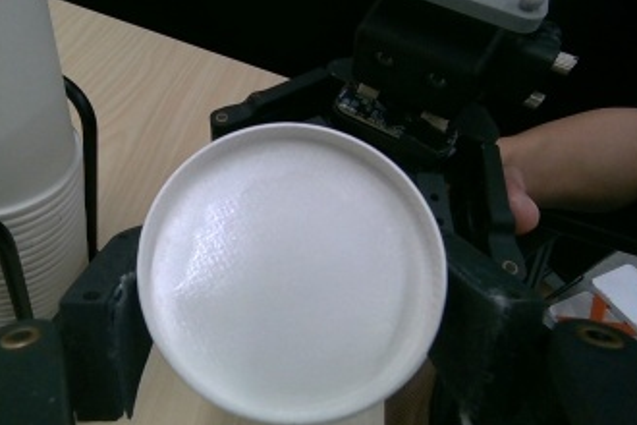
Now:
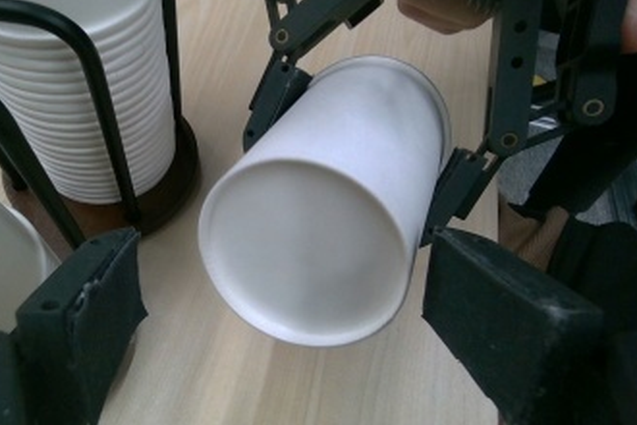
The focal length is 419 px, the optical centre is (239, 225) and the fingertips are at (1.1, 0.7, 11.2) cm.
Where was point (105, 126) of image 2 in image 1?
[10, 283]
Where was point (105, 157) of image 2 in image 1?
[6, 308]
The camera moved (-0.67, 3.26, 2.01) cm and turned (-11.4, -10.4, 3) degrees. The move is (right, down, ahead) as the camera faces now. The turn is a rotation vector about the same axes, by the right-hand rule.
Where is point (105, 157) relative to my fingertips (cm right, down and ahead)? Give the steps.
Match in image 1: (6, 308)
Lens distortion: small
Without the rotation = (6, 308) rotated by (11.4, 10.4, -3) degrees = (103, 229)
Shift in y = 229 - 157 = 72 px
Pixels from centre = 229 - 225 = 4 px
Depth = (focal length * move down - pixels from centre * move ahead) / shift = (419 * 3.26 - 4 * 2.01) / 72 = (1365.94 - 8.04) / 72 = 1357.9 / 72 = 18.9 cm
Right of the camera = (x - centre x) * depth / focal length = (105 - 239) * 18.9 / 419 = -6.0 cm
Down from the camera = (y - centre y) * depth / focal length = (157 - 225) * 18.9 / 419 = -3.1 cm
From the fingertips = (right, down, depth) - fingertips = (-6.0, -3.1, 18.9) - (1.1, 0.7, 11.2) = (-7.1, -3.8, 7.7) cm
Would the fingertips close on that exact spot? no
